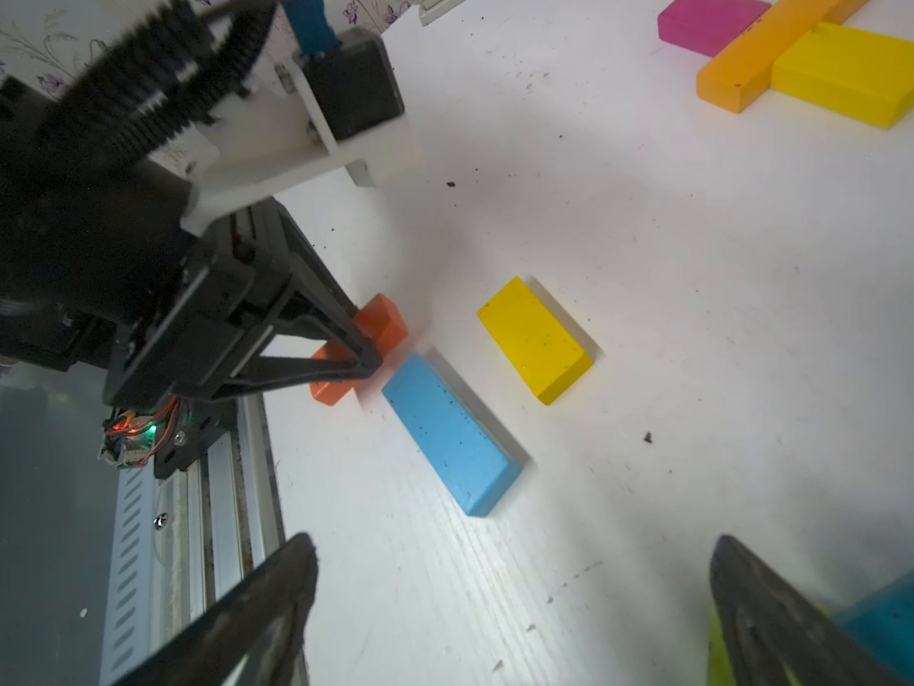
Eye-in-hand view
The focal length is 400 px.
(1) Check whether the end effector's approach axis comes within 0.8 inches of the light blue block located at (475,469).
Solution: no
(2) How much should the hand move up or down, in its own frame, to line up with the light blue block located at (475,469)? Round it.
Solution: down 4 centimeters
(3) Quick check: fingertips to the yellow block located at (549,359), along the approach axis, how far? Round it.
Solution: 10 centimeters
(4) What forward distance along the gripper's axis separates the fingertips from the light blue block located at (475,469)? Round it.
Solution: 7 centimeters
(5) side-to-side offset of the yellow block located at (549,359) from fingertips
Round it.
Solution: right 2 centimeters
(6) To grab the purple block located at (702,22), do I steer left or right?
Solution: right
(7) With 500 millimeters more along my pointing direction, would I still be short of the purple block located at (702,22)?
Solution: no
